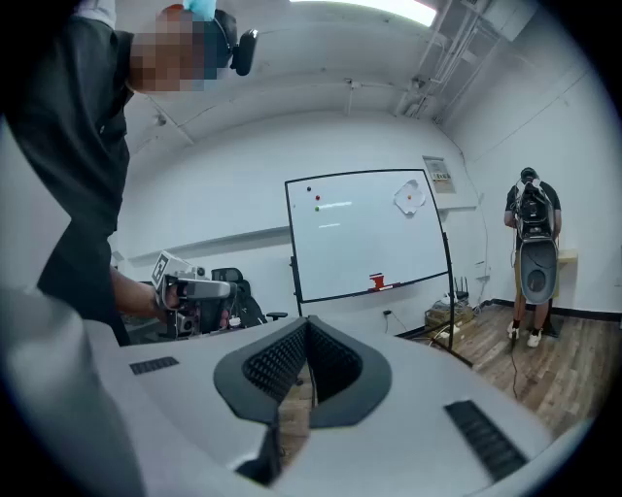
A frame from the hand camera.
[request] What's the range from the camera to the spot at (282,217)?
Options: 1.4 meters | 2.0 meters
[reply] 1.4 meters
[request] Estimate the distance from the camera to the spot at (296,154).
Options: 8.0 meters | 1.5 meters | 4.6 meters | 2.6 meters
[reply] 1.5 meters
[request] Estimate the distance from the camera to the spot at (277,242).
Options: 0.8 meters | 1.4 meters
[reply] 1.4 meters
